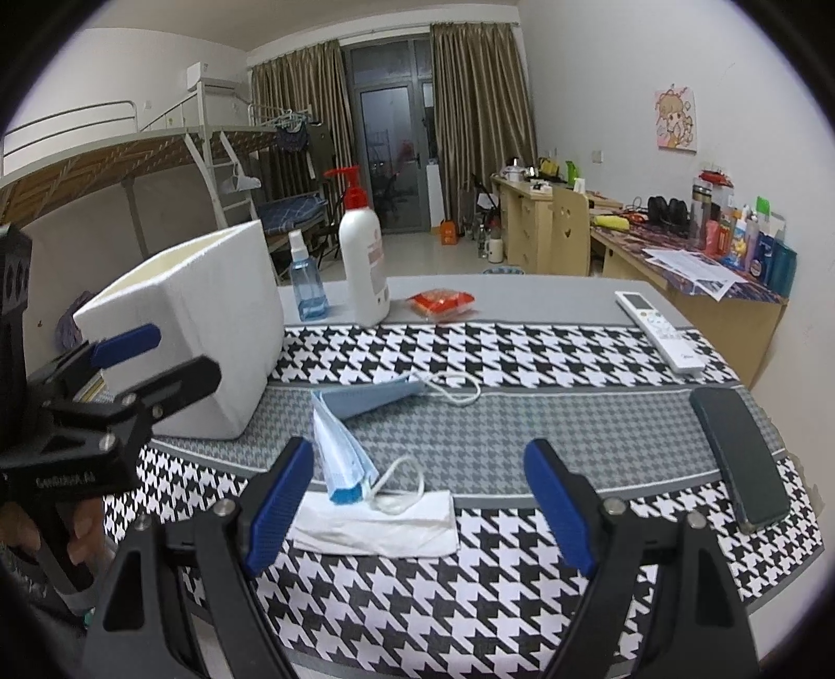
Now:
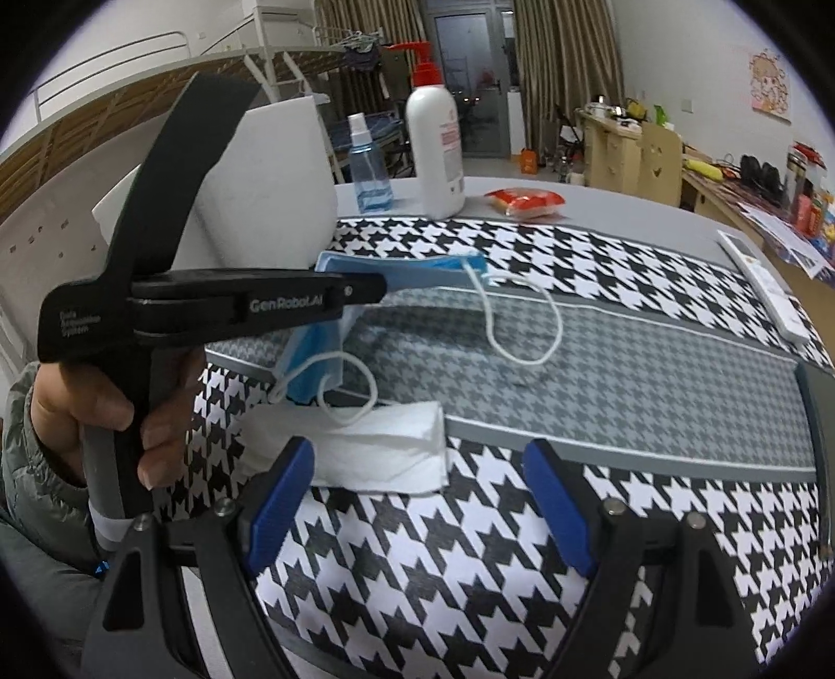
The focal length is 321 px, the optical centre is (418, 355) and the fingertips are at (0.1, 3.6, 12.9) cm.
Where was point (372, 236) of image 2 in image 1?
[315, 346]
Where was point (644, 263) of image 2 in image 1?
[543, 343]
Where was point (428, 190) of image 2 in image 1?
[358, 302]
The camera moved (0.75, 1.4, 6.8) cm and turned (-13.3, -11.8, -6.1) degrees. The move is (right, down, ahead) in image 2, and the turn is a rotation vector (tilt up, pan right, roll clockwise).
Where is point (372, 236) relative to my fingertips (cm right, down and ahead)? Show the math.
Same point in image 1: (315, 346)
Lens distortion: too large to triangulate
Depth by eye ≈ 31.7 cm
Right of the camera ≈ -4.8 cm
Down from the camera ≈ -12.5 cm
Offset = (right, down, depth) − fingertips = (-4.8, -12.5, 31.7) − (0.1, 3.6, 12.9) = (-4.9, -16.1, 18.8) cm
Is that point where the fingertips would close? no
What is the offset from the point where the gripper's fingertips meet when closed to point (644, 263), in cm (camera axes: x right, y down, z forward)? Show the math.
Same point in image 1: (543, 343)
Lens distortion: too large to triangulate
Depth by eye ≈ 22.8 cm
Right of the camera ≈ 20.4 cm
Down from the camera ≈ -8.3 cm
Offset = (right, down, depth) − fingertips = (20.4, -8.3, 22.8) − (0.1, 3.6, 12.9) = (20.3, -11.9, 9.9) cm
Is that point where the fingertips would close? no
